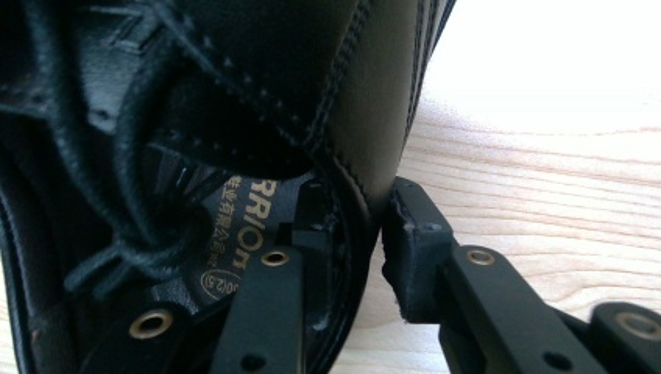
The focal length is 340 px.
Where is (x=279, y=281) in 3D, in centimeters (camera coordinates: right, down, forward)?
(-1.0, 1.8, 6.6)

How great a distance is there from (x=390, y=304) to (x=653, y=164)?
0.111 m

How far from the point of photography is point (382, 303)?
156 millimetres

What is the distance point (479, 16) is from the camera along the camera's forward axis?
0.381 feet

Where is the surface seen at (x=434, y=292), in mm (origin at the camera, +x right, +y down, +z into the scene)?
(24, 24, 77)

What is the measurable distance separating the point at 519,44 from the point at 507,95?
0.056 feet

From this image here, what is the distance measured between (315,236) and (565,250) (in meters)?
0.107

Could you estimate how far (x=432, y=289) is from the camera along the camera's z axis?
0.077 metres

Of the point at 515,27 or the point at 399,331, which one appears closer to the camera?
the point at 515,27

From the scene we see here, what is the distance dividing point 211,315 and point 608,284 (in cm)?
14.4

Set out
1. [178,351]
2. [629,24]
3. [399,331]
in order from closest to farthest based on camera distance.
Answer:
[178,351] < [629,24] < [399,331]

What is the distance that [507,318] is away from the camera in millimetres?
56

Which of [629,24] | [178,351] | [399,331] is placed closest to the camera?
[178,351]

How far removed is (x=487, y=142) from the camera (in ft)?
0.412

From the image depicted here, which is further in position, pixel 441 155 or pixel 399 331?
pixel 399 331

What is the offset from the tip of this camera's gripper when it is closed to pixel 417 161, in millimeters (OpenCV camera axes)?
(26, -17, 21)

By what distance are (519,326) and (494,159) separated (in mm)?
85

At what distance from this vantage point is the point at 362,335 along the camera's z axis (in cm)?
16.3

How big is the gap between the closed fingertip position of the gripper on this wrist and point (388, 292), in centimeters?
6.1

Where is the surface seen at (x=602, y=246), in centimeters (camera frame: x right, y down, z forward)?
(10.1, 2.2, 12.5)

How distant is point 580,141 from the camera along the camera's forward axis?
0.118 meters

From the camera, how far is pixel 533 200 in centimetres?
12.6

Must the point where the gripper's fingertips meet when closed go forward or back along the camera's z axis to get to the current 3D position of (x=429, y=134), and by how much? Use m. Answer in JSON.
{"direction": "forward", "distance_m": 0.018}

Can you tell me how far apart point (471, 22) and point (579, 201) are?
7.6 cm

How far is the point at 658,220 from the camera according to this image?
11.8cm

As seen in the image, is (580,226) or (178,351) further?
(580,226)

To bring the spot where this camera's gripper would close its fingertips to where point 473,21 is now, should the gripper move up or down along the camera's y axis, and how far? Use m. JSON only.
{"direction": "up", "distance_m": 0.064}
